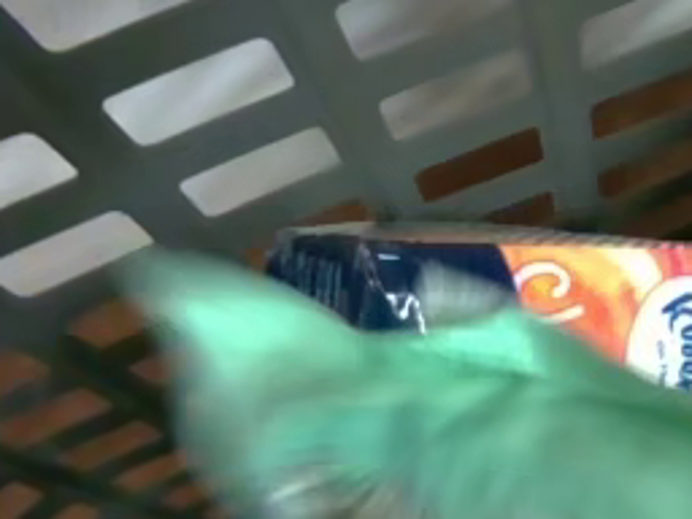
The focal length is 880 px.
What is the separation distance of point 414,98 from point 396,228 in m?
0.027

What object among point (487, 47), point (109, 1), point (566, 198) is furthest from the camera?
point (566, 198)

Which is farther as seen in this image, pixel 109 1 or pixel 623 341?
pixel 623 341

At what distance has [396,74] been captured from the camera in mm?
148

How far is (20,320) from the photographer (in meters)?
0.177

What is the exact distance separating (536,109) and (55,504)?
0.159 metres

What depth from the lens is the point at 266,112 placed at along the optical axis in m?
0.149

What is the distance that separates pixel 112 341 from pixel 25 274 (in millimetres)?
27

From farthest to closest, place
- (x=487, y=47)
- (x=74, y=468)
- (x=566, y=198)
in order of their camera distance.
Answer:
(x=74, y=468) → (x=566, y=198) → (x=487, y=47)

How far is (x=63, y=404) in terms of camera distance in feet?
0.671

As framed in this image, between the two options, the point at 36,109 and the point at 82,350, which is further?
the point at 82,350

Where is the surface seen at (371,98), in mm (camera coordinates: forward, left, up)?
(151, -5, 26)

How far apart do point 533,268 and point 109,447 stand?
0.123 m

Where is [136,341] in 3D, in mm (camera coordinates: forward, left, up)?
(191, 41, -17)

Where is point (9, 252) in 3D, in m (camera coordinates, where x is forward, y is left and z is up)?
(0.162, 0.054, 0.000)

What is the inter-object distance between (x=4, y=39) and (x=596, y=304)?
3.88 inches

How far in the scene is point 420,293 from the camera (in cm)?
15.0

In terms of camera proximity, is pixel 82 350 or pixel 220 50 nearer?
pixel 220 50

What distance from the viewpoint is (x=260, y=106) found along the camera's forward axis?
5.79 inches

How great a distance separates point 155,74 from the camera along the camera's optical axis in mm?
137

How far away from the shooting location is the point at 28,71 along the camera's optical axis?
0.432ft

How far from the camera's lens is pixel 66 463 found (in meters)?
0.225

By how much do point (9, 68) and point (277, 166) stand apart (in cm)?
4.4
